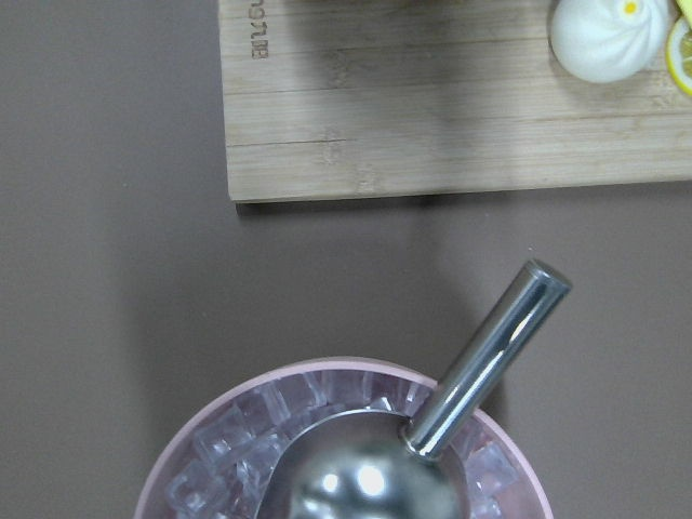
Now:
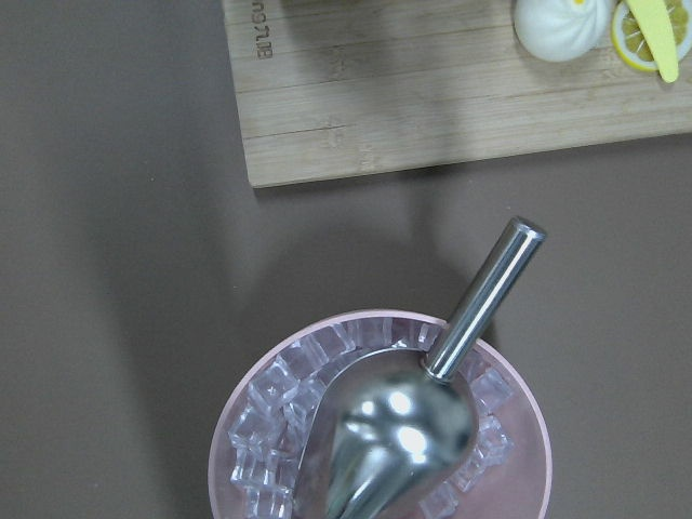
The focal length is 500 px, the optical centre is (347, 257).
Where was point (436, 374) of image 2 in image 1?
[418, 450]
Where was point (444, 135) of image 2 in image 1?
[459, 159]
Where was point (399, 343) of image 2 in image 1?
[382, 400]
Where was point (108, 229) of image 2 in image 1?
[73, 236]
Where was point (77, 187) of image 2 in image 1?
[44, 187]
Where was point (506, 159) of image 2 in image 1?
[531, 192]
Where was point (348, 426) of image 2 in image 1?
[305, 502]
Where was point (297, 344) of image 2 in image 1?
[259, 390]
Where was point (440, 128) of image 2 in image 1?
[455, 150]
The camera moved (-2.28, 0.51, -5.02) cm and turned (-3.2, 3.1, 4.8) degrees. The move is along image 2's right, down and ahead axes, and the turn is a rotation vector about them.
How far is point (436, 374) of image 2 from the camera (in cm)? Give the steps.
In image 1: (418, 450)
Lens distortion: small
With the camera's turn undone = (418, 450) rotated by (3.2, -3.1, -4.8) degrees = (404, 412)
Parallax in y = 412 − 374 = 38 px
Pixels from centre = 412 − 257 = 155 px
Depth = (focal length × move down − pixels from centre × move ahead) / parallax = (500 × 0.51 − 155 × (-5.02)) / 38 = (255 − (-778.1)) / 38 = 1033.1 / 38 = 27.2 cm
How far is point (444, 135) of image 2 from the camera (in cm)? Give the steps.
In image 1: (459, 159)
Lens distortion: small
With the camera's turn undone = (459, 159) rotated by (3.2, -3.1, -4.8) degrees = (422, 123)
Parallax in x = 422 − 444 = -22 px
Pixels from centre = 422 − 347 = 75 px
Depth = (focal length × move right − pixels from centre × move ahead) / parallax = (500 × (-2.28) − 75 × (-5.02)) / (-22) = (-1140 − (-376.5)) / (-22) = -763.5 / (-22) = 34.7 cm
